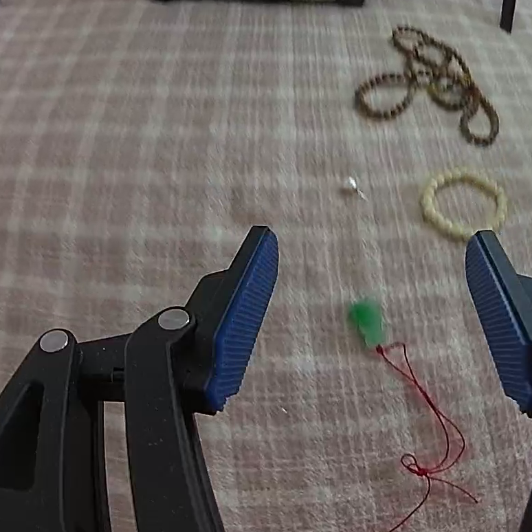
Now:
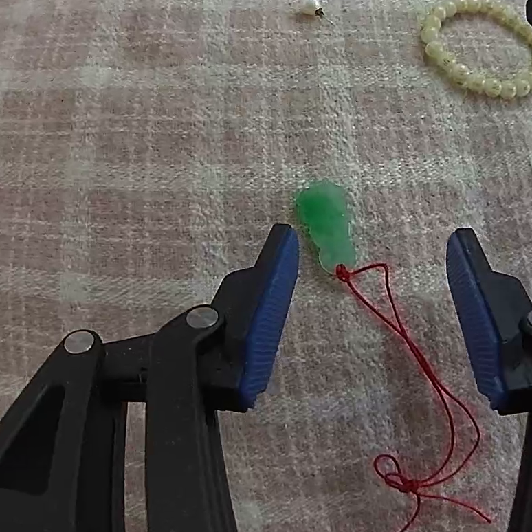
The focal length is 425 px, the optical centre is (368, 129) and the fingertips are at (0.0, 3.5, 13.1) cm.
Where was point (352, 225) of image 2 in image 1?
[383, 322]
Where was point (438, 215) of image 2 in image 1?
[434, 314]
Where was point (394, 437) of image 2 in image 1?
[412, 444]
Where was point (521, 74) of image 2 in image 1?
[487, 220]
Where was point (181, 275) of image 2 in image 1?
[284, 354]
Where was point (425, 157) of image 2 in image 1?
[425, 281]
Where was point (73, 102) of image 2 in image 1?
[202, 251]
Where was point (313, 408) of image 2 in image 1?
[364, 426]
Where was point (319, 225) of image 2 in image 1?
[364, 322]
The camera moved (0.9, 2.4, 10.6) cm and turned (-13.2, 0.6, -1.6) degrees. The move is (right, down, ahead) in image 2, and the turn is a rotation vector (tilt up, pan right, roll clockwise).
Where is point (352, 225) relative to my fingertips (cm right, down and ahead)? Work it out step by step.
Same point in image 1: (383, 322)
Lens distortion: significant, but it mostly cancels in the depth
Without the rotation = (383, 322) rotated by (13.2, -0.6, 1.6) degrees = (374, 214)
Parallax in x = 374 − 352 = 22 px
Pixels from centre = 374 − 368 = 6 px
Depth = (focal length × move right − pixels from centre × move ahead) ÷ parallax = (425 × 0.9 − 6 × 10.6) ÷ 22 = (382.5 − 63.6) ÷ 22 = 318.9 ÷ 22 = 14.5 cm
Right of the camera = (x − centre x) × depth ÷ focal length = (352 − 368) × 14.5 ÷ 425 = -0.5 cm
Down from the camera = (y − centre y) × depth ÷ focal length = (225 − 129) × 14.5 ÷ 425 = 3.3 cm
Offset = (right, down, depth) − fingertips = (-0.5, 3.3, 14.5) − (0.0, 3.5, 13.1) = (-0.5, -0.2, 1.4) cm
Would closing now pinch that exact spot? maybe
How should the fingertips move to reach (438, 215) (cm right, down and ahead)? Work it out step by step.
Same point in image 1: (434, 314)
Lens distortion: too large to triangulate
Depth ≈ 14.9 cm
Right of the camera = (x − centre x) × depth ÷ focal length = (438 − 368) × 14.9 ÷ 425 = 2.5 cm
Down from the camera = (y − centre y) × depth ÷ focal length = (215 − 129) × 14.9 ÷ 425 = 3.0 cm
Offset = (right, down, depth) − fingertips = (2.5, 3.0, 14.9) − (0.0, 3.5, 13.1) = (2.5, -0.5, 1.8) cm
Would closing now pinch that exact spot? no
